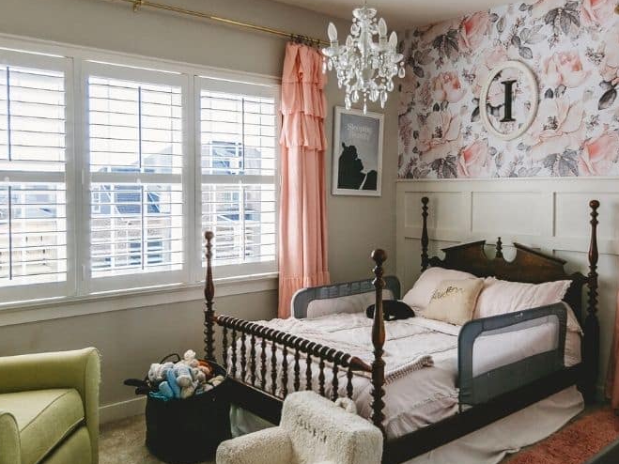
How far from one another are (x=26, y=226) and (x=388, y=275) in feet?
8.62

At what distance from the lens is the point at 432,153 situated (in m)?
4.66

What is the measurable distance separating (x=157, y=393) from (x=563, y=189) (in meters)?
2.83

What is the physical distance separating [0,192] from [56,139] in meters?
0.40

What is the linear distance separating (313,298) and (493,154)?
1.75 metres

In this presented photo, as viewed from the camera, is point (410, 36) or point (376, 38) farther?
point (410, 36)

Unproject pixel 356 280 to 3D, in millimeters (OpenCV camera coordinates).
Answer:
(376, 380, 4518)

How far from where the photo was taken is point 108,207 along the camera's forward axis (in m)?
3.44

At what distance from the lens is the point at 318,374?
277 cm

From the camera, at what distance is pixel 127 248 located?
11.5 feet

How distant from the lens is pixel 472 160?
436cm

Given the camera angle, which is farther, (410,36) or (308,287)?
(410,36)

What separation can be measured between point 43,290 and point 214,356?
1146 millimetres

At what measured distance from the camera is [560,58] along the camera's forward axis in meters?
3.79

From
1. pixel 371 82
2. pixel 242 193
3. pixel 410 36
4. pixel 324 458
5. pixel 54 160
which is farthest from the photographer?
pixel 410 36

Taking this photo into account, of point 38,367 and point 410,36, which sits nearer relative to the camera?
point 38,367

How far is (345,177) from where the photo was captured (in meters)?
4.49

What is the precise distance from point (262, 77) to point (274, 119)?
11.8 inches

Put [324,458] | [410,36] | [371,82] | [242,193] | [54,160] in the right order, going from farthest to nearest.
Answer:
[410,36]
[242,193]
[54,160]
[371,82]
[324,458]

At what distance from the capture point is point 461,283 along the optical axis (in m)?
3.79

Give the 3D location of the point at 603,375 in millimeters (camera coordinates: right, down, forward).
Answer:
(1917, 933, 3650)

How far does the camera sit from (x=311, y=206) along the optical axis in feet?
13.7

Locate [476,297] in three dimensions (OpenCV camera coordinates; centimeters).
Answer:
(110, 43, 371)
